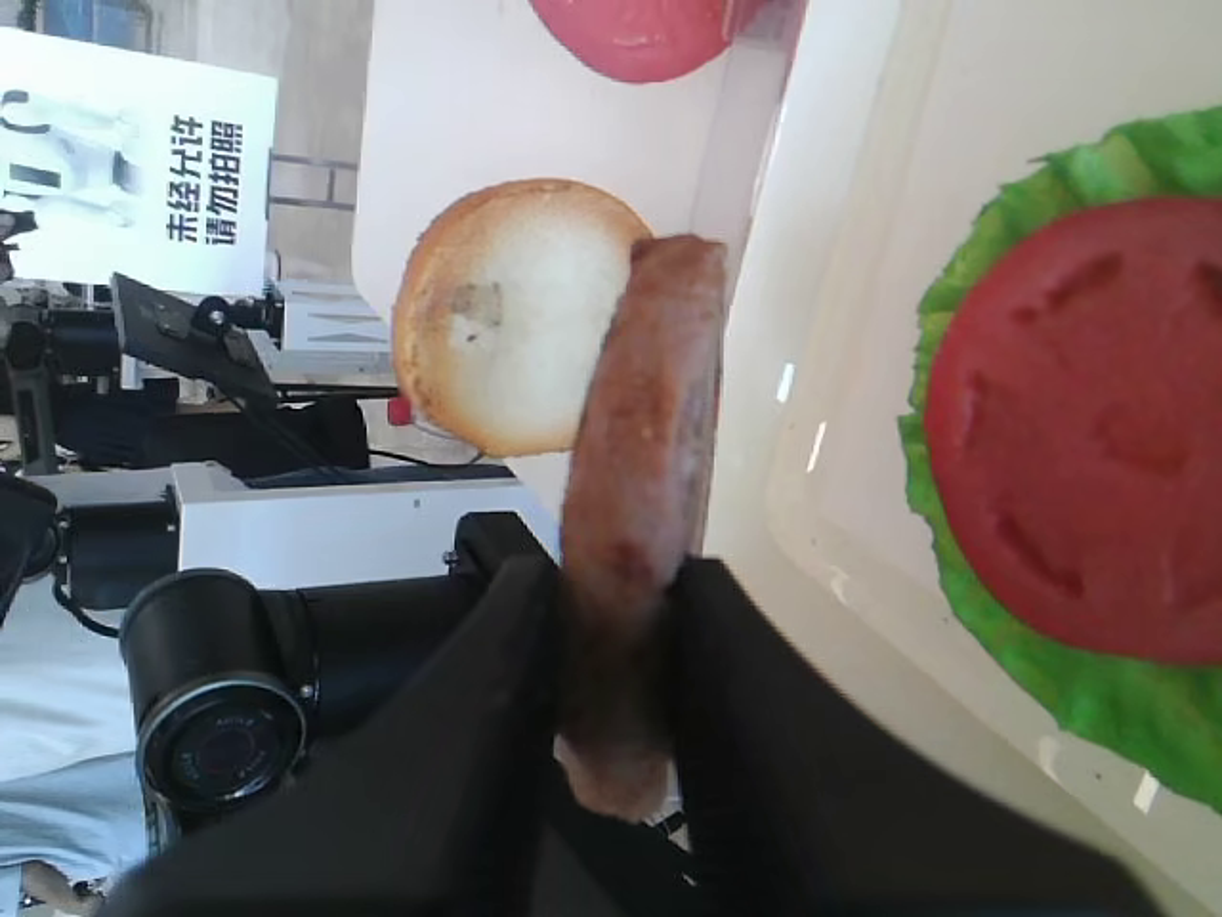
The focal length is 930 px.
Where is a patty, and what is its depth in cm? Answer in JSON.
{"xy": [640, 461], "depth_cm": 11.0}
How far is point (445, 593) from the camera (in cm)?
46.0
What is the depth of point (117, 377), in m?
1.539
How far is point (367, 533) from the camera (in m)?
1.049
